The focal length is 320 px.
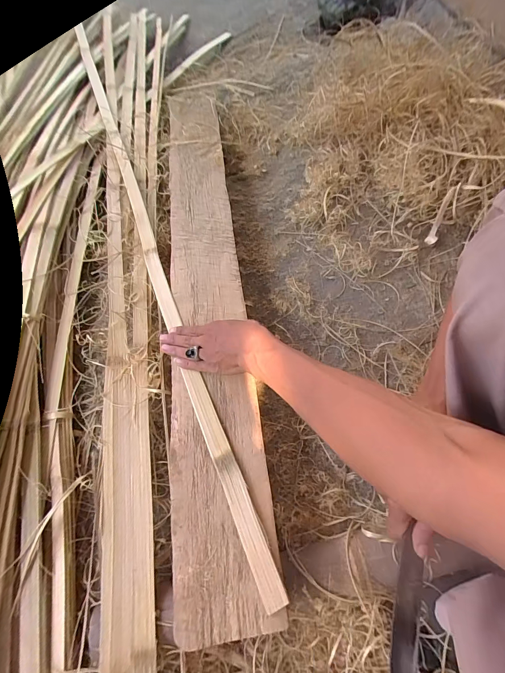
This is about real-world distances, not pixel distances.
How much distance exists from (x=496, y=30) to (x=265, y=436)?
0.936 m

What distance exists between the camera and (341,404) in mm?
243

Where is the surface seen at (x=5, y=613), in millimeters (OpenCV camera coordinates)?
(-315, 352, 403)

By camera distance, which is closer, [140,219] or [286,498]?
[286,498]

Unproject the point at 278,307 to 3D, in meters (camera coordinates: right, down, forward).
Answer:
(0.051, -0.057, 0.627)

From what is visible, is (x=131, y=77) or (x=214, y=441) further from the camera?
(x=131, y=77)

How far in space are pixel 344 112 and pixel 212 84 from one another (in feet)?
1.423

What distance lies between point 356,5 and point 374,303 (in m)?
1.072

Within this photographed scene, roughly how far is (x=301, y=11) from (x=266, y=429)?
1456mm

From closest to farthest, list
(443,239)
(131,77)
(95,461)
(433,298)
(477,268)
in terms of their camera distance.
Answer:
(477,268) → (95,461) → (433,298) → (443,239) → (131,77)

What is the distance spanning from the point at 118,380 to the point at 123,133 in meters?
0.638

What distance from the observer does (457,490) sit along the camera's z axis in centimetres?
16.6

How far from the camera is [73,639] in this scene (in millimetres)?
404

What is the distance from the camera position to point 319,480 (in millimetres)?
493

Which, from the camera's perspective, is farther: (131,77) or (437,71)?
(131,77)

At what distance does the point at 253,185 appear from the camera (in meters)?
0.777

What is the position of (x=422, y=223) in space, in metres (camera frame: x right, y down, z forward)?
(0.357, -0.239, 0.667)

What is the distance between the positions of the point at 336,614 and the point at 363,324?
0.436 meters

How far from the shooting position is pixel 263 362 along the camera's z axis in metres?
0.346

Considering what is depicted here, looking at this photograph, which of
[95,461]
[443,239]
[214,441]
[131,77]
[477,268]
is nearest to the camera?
[477,268]

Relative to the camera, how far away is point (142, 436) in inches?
19.22

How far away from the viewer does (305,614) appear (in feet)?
1.269

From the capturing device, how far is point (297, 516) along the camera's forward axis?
18.36 inches
